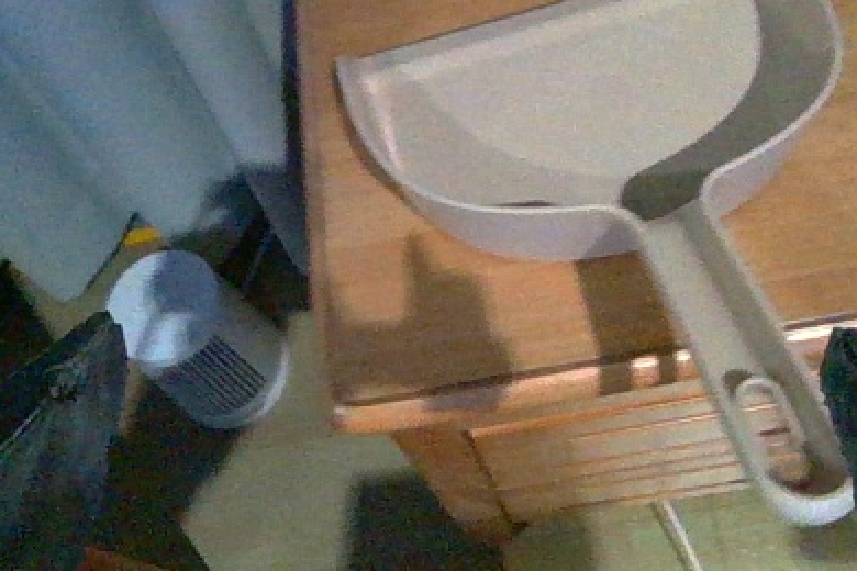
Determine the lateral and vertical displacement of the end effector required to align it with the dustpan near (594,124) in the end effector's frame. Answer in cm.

Right 8.9 cm / down 12.6 cm

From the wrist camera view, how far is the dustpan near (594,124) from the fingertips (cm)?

34.0 cm

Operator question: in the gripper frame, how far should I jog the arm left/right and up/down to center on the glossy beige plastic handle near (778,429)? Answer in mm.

Right 113 mm / down 141 mm

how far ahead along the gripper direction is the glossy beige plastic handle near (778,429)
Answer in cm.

12.0 cm

